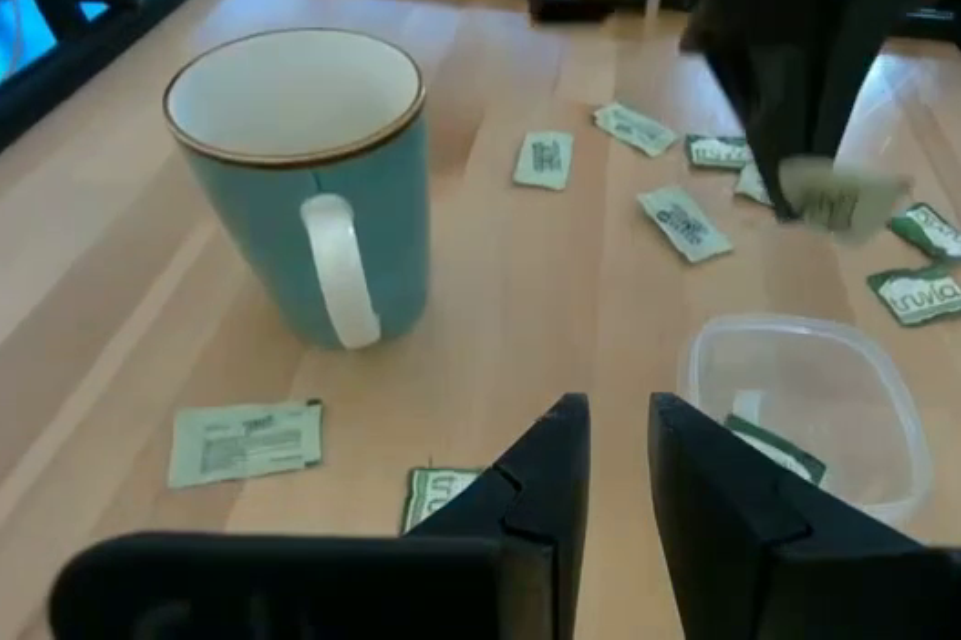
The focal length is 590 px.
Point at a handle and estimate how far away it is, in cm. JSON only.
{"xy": [329, 217], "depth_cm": 20.3}
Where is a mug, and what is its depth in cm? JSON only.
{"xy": [292, 103], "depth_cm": 22.3}
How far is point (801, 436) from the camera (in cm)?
26.9
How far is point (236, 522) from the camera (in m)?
0.232
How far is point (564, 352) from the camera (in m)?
0.298
